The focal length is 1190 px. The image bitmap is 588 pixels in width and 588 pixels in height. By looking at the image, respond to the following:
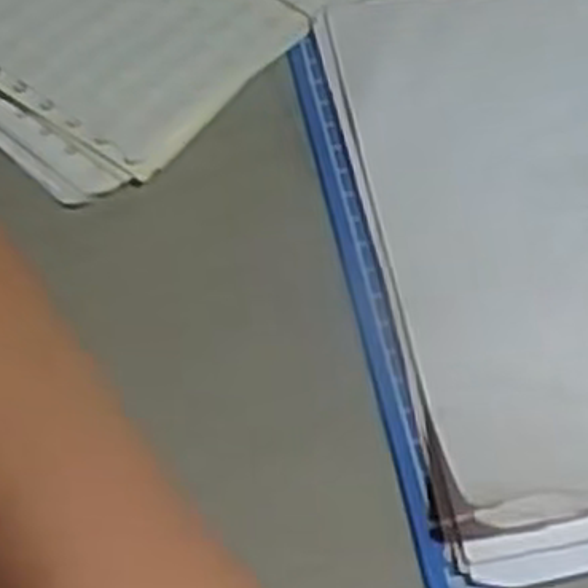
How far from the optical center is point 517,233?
381mm

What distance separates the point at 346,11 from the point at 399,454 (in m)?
0.18

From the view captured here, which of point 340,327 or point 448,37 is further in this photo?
point 448,37

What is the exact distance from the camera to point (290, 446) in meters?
0.35

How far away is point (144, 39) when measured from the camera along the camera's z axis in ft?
1.41

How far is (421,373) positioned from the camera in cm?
35.2

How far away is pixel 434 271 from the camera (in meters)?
0.38

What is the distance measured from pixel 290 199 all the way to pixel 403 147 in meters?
0.04

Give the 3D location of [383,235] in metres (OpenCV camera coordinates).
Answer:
(0.029, -0.019, 0.387)

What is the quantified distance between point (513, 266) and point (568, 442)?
0.213ft

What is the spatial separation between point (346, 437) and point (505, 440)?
0.05 metres

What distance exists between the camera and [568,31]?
43.4cm

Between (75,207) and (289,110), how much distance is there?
8.0 cm

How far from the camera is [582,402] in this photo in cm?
34.2

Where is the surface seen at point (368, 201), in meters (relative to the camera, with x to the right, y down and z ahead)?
(0.025, -0.031, 0.396)

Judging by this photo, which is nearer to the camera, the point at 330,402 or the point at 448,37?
the point at 330,402

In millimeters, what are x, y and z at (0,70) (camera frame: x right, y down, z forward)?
(-101, -78, 422)

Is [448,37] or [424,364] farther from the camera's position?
[448,37]

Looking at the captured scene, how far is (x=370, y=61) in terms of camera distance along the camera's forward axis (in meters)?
0.42

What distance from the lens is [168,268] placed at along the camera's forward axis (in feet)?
1.26

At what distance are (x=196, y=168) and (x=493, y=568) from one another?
165 mm
